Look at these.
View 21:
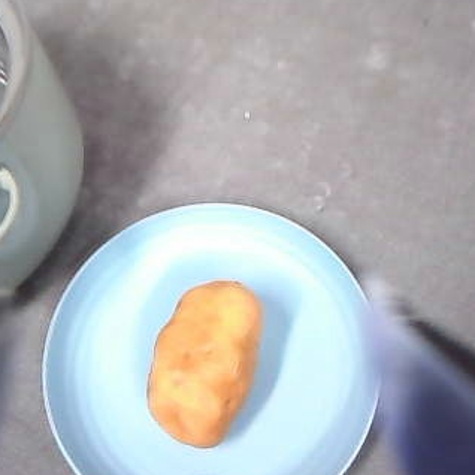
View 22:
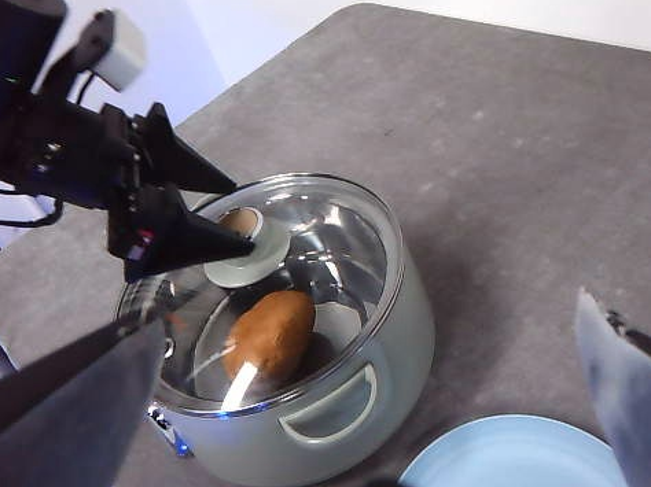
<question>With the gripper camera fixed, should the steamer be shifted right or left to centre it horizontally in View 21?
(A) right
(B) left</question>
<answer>(A)</answer>
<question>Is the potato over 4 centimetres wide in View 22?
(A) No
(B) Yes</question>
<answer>(B)</answer>
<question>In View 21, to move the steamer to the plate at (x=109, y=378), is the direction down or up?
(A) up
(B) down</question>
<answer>(B)</answer>
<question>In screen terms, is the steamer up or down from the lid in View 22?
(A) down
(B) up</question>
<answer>(A)</answer>
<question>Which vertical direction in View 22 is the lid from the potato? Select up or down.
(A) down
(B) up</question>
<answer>(B)</answer>
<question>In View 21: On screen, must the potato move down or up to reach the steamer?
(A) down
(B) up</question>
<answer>(B)</answer>
